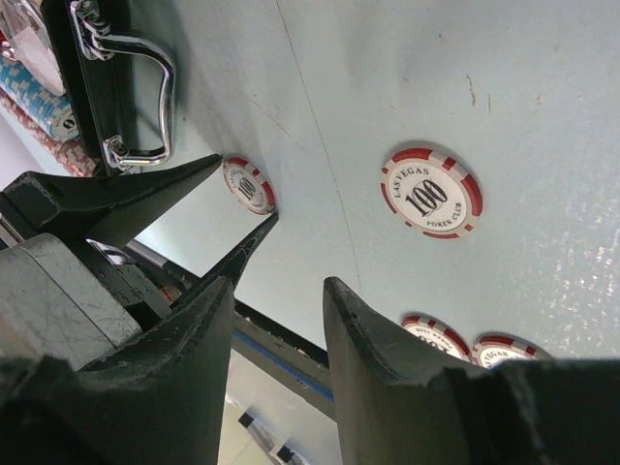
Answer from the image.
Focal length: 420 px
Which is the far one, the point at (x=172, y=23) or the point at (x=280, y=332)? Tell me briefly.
The point at (x=280, y=332).
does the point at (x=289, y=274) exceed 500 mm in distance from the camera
No
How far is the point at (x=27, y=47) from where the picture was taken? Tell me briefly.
Depth: 246 mm.
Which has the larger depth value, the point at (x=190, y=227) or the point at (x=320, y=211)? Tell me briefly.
the point at (x=190, y=227)
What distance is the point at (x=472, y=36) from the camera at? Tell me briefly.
Around 116 mm.
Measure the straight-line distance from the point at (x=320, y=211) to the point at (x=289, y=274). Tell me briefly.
roughly 89 mm
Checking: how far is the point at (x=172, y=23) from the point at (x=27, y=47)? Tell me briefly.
~123 mm
